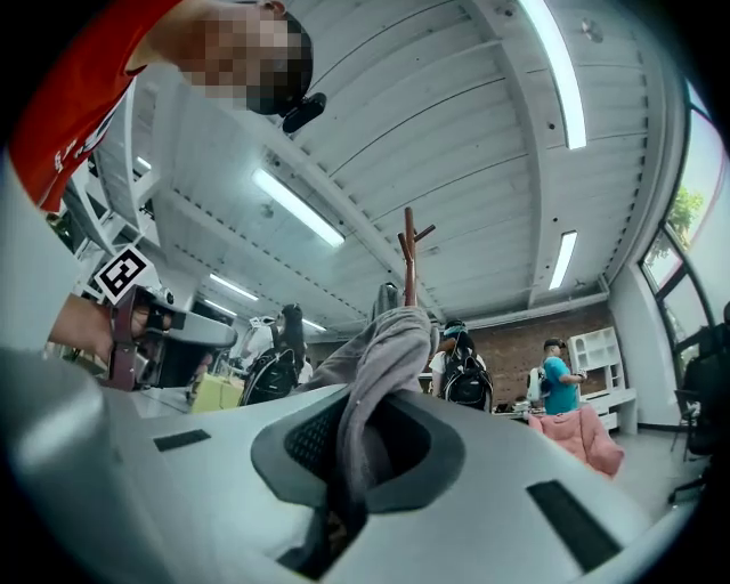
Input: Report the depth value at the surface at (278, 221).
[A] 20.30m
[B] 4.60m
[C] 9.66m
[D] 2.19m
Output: D
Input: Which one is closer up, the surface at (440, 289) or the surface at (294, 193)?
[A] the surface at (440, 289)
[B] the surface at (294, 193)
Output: B
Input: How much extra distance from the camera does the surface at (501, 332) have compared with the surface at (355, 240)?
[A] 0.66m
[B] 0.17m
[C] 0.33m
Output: A
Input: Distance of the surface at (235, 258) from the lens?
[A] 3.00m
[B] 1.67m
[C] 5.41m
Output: A
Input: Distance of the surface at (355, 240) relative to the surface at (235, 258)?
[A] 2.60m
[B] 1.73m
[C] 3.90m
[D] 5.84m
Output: A
